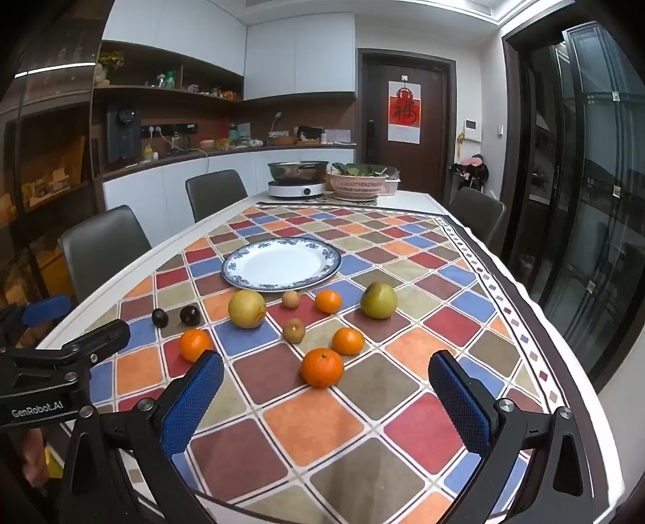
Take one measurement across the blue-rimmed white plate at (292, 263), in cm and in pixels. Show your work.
Physical span ≈ 21.6 cm
Opposite edges: (222, 270), (340, 259)
Span in the image = sqrt((340 - 222)^2 + (270 - 259)^2) = 119 px
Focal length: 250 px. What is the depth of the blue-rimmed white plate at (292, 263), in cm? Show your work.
Depth = focal length * physical span / span in the image = 250 * 21.6 / 119 = 45.4 cm
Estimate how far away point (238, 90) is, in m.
1.784
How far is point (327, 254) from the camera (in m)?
0.480
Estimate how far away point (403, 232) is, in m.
0.636
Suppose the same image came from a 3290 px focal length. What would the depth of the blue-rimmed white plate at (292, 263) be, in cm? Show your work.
Depth = focal length * physical span / span in the image = 3290 * 21.6 / 119 = 597.2 cm
